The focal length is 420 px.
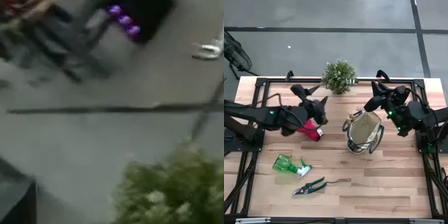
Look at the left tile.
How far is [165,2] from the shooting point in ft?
12.068

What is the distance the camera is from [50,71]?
428.5 cm

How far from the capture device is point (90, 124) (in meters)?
3.452

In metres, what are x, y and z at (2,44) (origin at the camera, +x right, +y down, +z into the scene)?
(-1.091, -0.665, 4.126)

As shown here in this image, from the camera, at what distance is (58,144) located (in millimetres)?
3613

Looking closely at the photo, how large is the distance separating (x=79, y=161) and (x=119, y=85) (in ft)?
2.835

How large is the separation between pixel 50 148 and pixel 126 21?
1.279m

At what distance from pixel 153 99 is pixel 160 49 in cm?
66.5

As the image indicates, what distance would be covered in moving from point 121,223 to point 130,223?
0.012m

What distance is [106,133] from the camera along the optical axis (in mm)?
3143

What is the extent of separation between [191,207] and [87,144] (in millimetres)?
2922

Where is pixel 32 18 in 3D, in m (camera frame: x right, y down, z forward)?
(-0.654, -0.765, 3.451)

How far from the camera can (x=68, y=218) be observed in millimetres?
2689

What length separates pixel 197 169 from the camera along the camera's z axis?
36.1 centimetres

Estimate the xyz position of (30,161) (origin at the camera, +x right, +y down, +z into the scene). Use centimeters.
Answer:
(-74.2, 45.0, 374.1)

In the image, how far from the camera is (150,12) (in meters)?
3.644

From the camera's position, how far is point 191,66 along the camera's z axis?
116.76 inches
